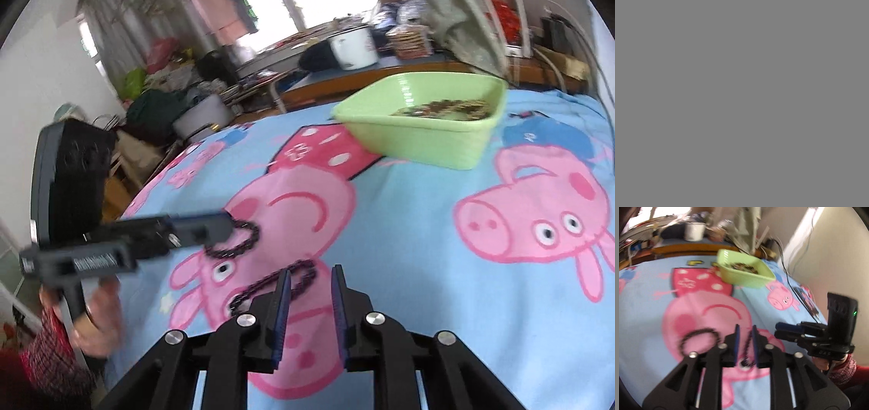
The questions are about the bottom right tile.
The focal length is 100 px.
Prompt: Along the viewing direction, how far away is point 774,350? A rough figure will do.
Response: Approximately 64 mm

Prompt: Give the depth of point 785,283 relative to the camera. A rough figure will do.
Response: Approximately 416 mm

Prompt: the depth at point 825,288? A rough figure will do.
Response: Approximately 433 mm

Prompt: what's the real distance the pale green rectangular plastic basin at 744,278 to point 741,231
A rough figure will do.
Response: Approximately 310 mm

